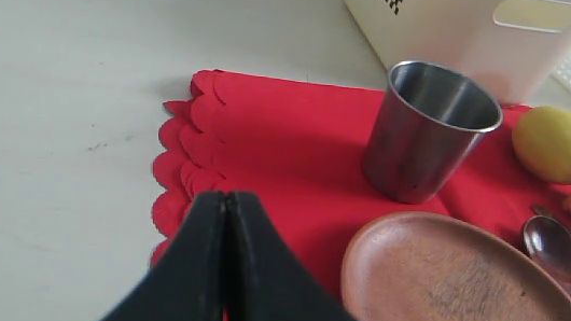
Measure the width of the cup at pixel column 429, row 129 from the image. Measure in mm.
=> The cup at pixel column 429, row 129: about 67 mm.
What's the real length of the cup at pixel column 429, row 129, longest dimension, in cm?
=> 9.7 cm or so.
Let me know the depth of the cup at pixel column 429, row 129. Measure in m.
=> 0.330 m or so.
